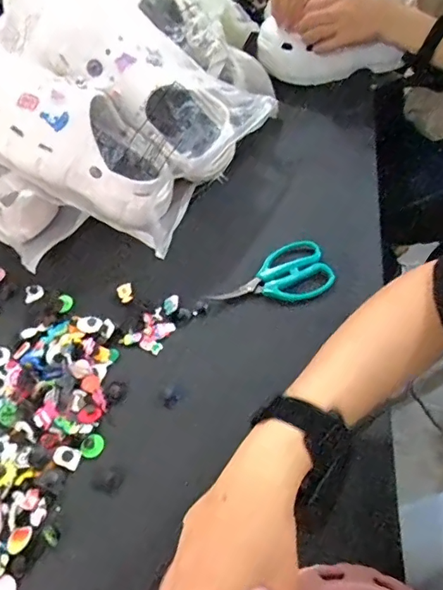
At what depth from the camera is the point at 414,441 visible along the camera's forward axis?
1185 mm

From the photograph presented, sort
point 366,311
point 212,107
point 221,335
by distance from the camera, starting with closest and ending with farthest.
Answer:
point 366,311 < point 221,335 < point 212,107

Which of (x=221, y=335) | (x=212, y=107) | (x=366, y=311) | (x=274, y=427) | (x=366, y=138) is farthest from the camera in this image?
(x=366, y=138)

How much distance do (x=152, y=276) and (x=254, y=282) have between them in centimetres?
14.0

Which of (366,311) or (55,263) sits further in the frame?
(55,263)

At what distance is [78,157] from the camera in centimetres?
61.8

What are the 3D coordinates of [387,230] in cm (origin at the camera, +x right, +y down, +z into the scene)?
(46.1, -17.8, 134.3)

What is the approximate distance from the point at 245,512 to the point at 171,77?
0.511m

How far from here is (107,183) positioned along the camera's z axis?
2.056 feet

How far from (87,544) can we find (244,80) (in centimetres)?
65.8

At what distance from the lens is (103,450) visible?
1.695 feet

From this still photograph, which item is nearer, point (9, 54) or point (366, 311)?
point (366, 311)

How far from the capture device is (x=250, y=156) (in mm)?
757

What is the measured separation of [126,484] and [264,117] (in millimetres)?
507

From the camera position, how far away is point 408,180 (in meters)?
1.179

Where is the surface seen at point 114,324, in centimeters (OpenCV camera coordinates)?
(-12.9, 3.6, 60.0)

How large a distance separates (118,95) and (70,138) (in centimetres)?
7.7

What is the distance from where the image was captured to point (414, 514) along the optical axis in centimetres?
65.4

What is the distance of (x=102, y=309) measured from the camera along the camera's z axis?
2.050ft

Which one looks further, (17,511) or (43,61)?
(43,61)

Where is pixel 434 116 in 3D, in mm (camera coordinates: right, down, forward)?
(428, -359, 976)

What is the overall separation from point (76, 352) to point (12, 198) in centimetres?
21.4

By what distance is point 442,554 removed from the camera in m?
0.587
